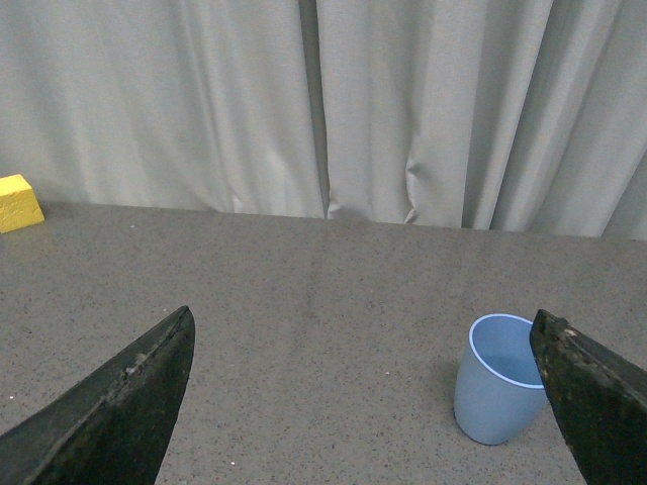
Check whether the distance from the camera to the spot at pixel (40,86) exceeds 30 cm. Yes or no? yes
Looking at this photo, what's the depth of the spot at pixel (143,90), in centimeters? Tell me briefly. The distance between the lens and the spot at pixel (143,90) is 57.3 cm.
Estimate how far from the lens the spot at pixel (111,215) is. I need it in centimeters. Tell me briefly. The estimated depth of the spot at pixel (111,215) from the camera is 67.1 cm.
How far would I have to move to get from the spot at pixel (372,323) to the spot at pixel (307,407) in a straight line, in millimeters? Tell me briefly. From the spot at pixel (372,323) to the spot at pixel (307,407) it is 141 mm.
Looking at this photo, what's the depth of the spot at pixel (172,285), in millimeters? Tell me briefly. In camera coordinates, the spot at pixel (172,285) has a depth of 531 mm.
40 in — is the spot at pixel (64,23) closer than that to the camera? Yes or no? yes
